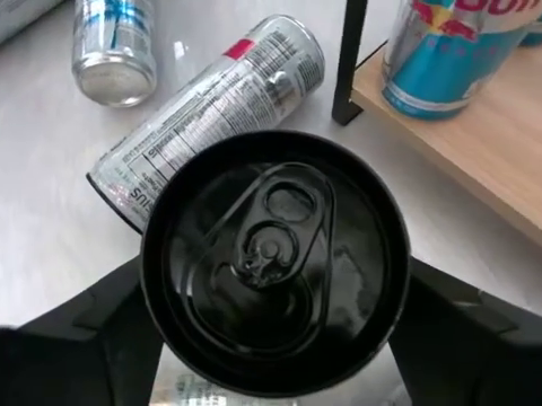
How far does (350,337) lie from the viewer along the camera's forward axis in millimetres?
75

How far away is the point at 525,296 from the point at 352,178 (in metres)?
0.193

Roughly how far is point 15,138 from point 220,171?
10.99 inches

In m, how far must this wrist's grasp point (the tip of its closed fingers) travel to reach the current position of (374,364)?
0.136

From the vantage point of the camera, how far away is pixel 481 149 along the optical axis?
19.9cm

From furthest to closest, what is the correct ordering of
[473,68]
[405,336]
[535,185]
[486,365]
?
[535,185], [473,68], [405,336], [486,365]

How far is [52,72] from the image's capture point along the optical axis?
29.9 centimetres

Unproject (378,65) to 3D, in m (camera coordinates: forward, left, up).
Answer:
(0.218, -0.062, 0.080)

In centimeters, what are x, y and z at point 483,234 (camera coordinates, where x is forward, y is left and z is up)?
(23.3, -12.9, -1.9)

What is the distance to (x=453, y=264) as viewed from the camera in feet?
0.748

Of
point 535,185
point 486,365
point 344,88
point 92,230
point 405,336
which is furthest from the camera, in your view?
point 92,230

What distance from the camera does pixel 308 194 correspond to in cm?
8.2

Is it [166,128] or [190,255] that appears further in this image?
[166,128]

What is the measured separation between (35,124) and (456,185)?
12.50 inches

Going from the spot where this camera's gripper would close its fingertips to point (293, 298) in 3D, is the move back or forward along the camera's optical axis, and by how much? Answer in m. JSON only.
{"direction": "back", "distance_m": 0.033}

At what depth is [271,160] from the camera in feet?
0.286

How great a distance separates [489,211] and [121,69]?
0.824 feet

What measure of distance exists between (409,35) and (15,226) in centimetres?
27.8

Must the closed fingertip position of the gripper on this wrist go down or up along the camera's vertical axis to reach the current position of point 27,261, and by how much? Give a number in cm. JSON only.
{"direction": "down", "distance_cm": 2.3}

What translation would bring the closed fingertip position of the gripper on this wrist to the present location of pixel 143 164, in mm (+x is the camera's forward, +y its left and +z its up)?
(85, 71, 40)

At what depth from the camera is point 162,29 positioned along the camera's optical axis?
1.007 feet

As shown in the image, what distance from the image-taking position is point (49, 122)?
0.926 ft

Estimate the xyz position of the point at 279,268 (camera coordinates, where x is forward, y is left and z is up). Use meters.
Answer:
(0.076, -0.002, -0.014)

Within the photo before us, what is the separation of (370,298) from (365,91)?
0.539ft

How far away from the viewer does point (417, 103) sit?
0.633ft

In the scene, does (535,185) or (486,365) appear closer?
(486,365)

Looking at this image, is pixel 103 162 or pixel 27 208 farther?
pixel 27 208
